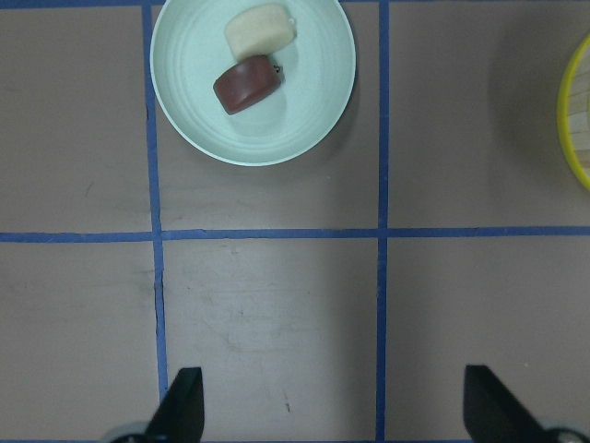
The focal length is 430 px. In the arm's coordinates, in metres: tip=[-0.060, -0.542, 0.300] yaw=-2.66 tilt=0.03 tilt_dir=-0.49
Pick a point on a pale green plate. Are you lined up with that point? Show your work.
Pale green plate: at (271, 133)
Going straight down, the gripper lands at: (314, 254)
Gap right in the image ≈ -0.044 m
Gap up in the image ≈ 0.128 m
Image right, in the arm's axes = (cos(yaw), sin(yaw)) = (cos(-2.66), sin(-2.66)) = (-0.886, -0.463)
Image up, in the arm's axes = (-sin(yaw), cos(yaw)) = (0.463, -0.886)
Move = gap right * image right + gap up * image up = -0.044 * (-0.886, -0.463) + 0.128 * (0.463, -0.886) = (0.098, -0.093) m
Target = tip + move = (-0.060, -0.542) + (0.098, -0.093) = (0.038, -0.635) m
Length of the move = sqrt(0.098^2 + (-0.093)^2) = 0.135 m
Lined up (within 0.02 m)? 0.135 >= 0.02, so no
